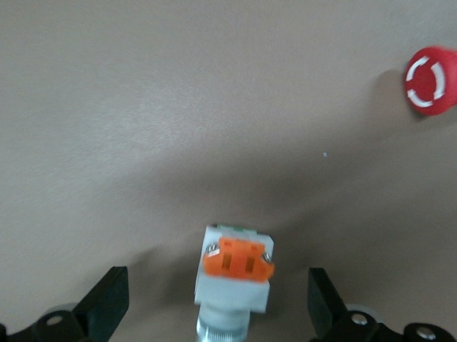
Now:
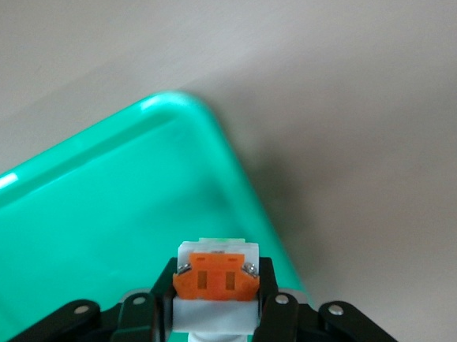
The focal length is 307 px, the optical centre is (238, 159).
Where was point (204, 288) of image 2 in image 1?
moved
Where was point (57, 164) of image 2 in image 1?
out of view
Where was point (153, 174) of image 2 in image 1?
out of view
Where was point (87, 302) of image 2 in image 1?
on the gripper
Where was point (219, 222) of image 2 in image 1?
out of view
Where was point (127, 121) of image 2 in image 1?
out of view
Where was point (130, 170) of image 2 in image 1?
out of view
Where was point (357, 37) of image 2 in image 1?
out of view
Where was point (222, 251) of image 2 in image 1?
moved
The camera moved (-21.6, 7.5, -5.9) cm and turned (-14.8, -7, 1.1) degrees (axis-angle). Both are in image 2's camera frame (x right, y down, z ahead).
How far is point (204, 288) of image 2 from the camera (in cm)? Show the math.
Match in image 1: it moved, so can't triangulate
Estimated depth: about 12.8 cm
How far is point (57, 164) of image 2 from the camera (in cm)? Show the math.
Match in image 1: out of view, so can't triangulate
Estimated depth: about 25.3 cm
